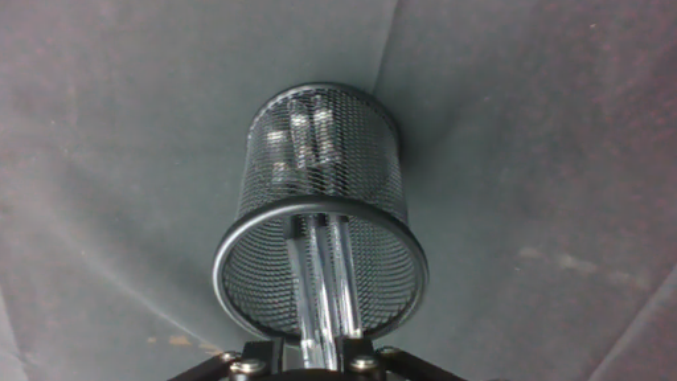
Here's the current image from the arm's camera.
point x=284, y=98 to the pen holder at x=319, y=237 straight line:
95mm
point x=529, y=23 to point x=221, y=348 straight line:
298mm
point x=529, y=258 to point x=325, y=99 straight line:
173mm
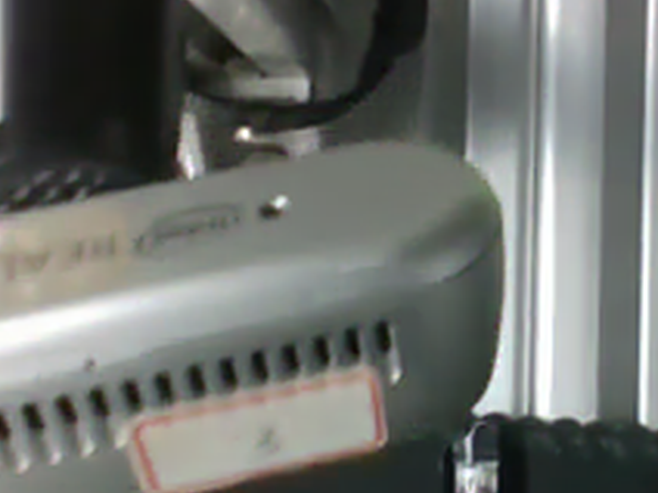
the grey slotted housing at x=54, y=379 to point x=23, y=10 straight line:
50mm
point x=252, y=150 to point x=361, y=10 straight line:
37mm
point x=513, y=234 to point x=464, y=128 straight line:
26mm
